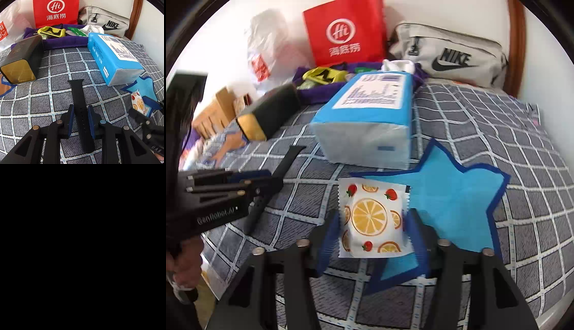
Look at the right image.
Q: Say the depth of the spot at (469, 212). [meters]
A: about 0.111 m
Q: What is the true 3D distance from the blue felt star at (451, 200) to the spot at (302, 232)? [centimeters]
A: about 13.2 cm
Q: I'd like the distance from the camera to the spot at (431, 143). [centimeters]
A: about 17.7 cm
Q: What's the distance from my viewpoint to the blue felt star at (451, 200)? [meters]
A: about 0.122 m
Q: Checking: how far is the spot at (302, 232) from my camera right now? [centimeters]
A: about 12.0 cm
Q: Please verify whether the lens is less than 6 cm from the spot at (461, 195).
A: no
